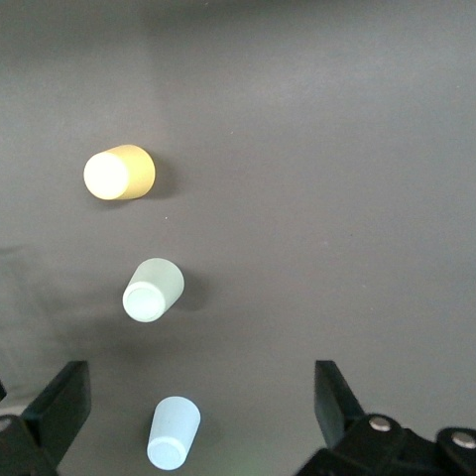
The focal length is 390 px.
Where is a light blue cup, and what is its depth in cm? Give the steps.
Position in the image: (173, 433)
Opposite edges: (151, 428), (193, 438)
Apparent size = sqrt((193 - 151)**2 + (438 - 428)**2) = 43 px
Real size ~ 6.4 cm
Distance = focal length * real size / apparent size = 390 * 6.4 / 43 = 58.0 cm
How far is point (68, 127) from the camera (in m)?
0.536
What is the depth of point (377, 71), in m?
0.489
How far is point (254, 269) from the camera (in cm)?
56.2
